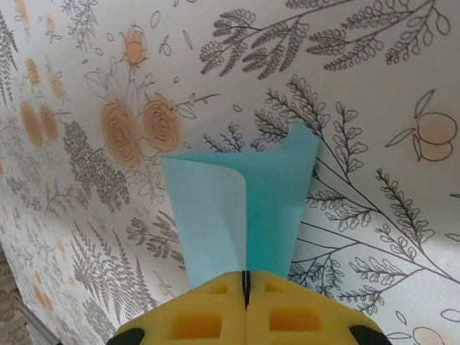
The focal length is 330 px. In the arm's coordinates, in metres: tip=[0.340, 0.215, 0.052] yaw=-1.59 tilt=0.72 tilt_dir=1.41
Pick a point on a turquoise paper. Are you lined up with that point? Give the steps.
Turquoise paper: at (251, 199)
Spot straight below the gripper: (316, 229)
Gap right in the picture ≈ -0.012 m
Gap up in the picture ≈ 0.016 m
Picture right, in the arm's axes = (cos(yaw), sin(yaw)) = (cos(-1.59), sin(-1.59)) = (-0.019, -1.000)
Picture up, in the arm's axes = (-sin(yaw), cos(yaw)) = (1.000, -0.019)
Move = gap right * picture right + gap up * picture up = -0.012 * (-0.019, -1.000) + 0.016 * (1.000, -0.019) = (0.016, 0.012) m
Target = tip + move = (0.340, 0.215) + (0.016, 0.012) = (0.356, 0.227) m
Length of the move = sqrt(0.016^2 + 0.012^2) = 0.02000 m
Lined up (within 0.02 m)? 0.02000 >= 0.02, so no
